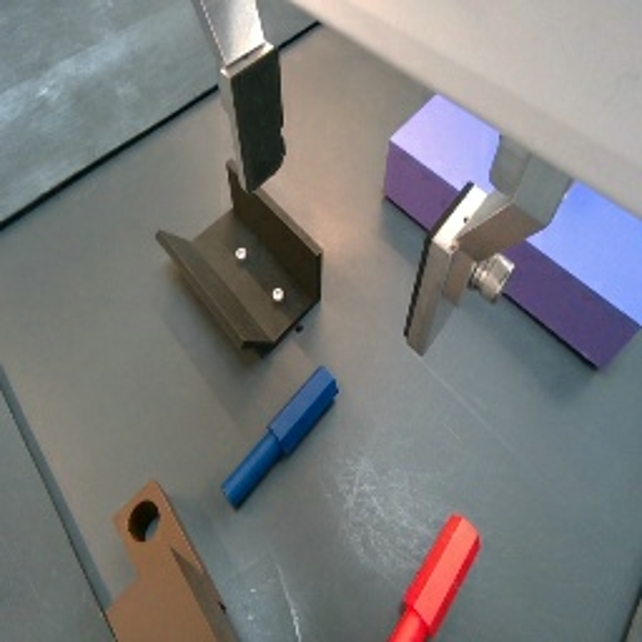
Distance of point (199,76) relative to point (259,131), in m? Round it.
Approximately 0.38 metres.
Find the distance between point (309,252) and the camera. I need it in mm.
Approximately 318 millimetres.
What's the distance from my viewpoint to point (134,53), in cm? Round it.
Approximately 44 centimetres.
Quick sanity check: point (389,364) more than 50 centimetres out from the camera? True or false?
False.
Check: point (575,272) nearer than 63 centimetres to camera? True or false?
True.
